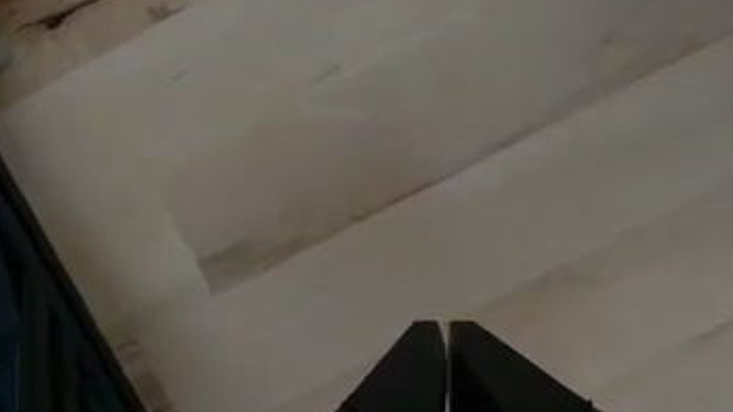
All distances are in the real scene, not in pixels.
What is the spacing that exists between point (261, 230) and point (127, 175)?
0.167 feet

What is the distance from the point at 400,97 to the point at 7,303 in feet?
0.466

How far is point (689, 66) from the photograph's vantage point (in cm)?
23.5

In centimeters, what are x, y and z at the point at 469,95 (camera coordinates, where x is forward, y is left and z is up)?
(23.8, -3.6, 3.8)

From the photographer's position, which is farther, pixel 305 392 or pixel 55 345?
pixel 305 392

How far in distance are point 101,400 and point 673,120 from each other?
222mm

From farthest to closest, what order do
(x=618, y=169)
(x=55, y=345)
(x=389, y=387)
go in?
1. (x=618, y=169)
2. (x=55, y=345)
3. (x=389, y=387)

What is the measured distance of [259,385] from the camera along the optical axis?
0.810 feet

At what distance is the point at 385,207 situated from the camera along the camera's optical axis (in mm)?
241

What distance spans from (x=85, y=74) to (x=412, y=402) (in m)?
0.206

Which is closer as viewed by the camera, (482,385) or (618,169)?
(482,385)

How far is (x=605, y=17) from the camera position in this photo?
9.25 inches

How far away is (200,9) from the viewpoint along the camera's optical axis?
9.36 inches

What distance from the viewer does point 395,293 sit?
0.243 metres

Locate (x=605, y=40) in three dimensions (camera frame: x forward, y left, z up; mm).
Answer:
(235, -83, 57)

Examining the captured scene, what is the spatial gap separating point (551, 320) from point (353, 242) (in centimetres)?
7.7

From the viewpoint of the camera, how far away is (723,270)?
240 millimetres

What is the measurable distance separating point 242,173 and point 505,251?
0.318 feet

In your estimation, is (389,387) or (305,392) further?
(305,392)

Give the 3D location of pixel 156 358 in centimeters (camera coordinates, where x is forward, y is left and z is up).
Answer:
(24.7, 7.6, -5.6)

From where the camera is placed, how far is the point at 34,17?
23.9 centimetres

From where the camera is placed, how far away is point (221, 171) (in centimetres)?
24.2

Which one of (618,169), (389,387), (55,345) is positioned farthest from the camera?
(618,169)
